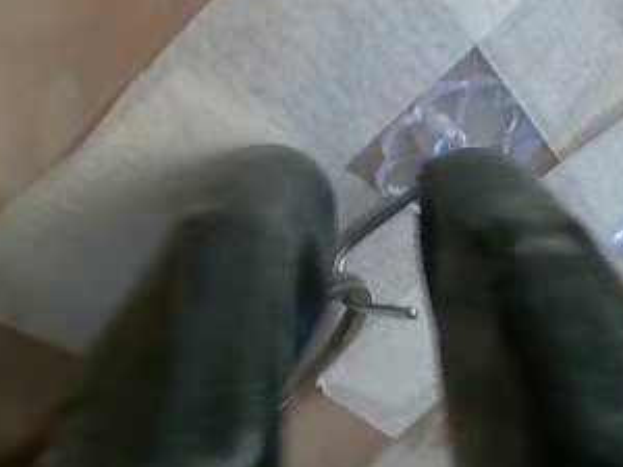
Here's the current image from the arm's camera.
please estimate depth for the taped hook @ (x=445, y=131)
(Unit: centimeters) Approximately 12.1 cm
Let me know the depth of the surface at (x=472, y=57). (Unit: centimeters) Approximately 11.5 cm
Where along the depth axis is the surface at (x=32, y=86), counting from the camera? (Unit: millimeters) Approximately 89 mm
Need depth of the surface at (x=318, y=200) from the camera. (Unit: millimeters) Approximately 107 mm
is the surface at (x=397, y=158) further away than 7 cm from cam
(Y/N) Y
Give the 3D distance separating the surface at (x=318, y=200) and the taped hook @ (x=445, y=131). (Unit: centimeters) Approximately 2.5 cm
